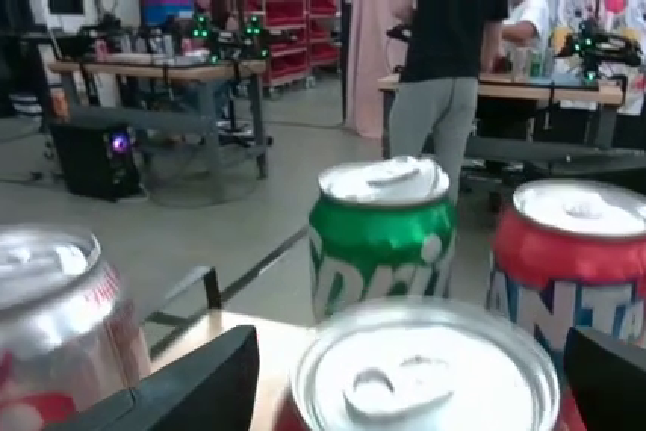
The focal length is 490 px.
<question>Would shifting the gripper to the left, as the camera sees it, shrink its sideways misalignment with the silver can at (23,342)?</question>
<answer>yes</answer>
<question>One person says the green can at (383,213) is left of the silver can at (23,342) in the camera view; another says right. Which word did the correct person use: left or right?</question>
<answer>right</answer>
